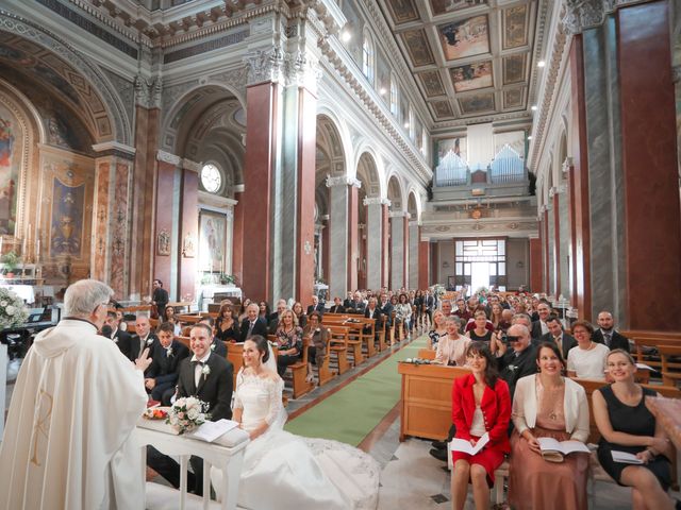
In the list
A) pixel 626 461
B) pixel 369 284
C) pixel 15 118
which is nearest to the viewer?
pixel 626 461

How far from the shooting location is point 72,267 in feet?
37.0

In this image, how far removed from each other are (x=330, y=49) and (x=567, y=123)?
690cm

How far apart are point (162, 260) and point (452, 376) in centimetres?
974

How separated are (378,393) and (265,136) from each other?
21.5ft

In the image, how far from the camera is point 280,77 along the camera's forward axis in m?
9.90

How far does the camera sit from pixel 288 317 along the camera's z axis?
633 centimetres

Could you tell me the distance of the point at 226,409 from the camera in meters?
3.15

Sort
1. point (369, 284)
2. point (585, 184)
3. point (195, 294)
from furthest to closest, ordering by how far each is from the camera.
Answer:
1. point (369, 284)
2. point (195, 294)
3. point (585, 184)

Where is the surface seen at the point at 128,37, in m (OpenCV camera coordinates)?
(-5.72, -5.87, 10.90)

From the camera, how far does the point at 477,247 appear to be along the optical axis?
2761 centimetres

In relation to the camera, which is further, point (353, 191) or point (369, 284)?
point (369, 284)

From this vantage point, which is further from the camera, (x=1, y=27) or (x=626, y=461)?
(x=1, y=27)

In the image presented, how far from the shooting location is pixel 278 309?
8.09 metres

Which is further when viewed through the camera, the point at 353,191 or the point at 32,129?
the point at 353,191

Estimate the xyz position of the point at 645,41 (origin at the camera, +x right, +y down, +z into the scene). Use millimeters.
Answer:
(5778, -4044, 7664)

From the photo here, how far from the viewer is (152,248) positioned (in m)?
11.3

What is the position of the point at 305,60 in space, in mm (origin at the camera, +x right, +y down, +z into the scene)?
(-864, -4878, 10102)

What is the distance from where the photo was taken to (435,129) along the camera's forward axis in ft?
88.0

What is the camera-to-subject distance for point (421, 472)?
11.9ft

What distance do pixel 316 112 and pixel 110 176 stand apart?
19.1 feet

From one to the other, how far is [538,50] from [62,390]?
67.3ft

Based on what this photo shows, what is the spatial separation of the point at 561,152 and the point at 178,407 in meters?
14.5
